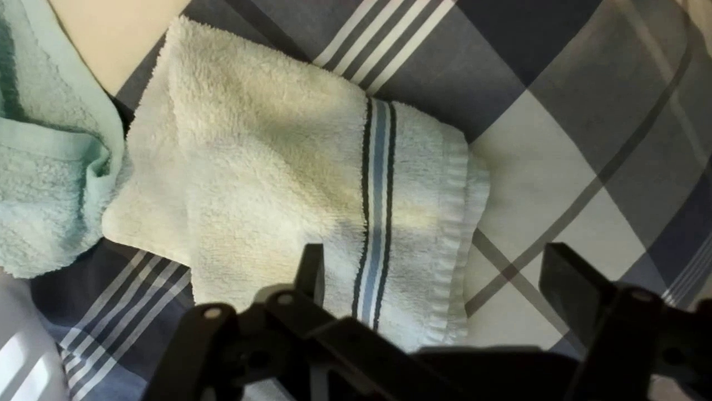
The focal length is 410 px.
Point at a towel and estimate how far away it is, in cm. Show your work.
Pixel: (60, 124)
Edge pixels: (62, 31), (62, 266)
Size in the image = 266 - 31 = 235 px
Physical size ≈ 13.2 cm
Distance = focal length · physical size / size in the image = 410 · 13.2 / 235 = 23.0 cm
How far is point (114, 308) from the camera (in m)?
0.274
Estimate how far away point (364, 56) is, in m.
0.213
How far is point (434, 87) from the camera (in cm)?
22.0
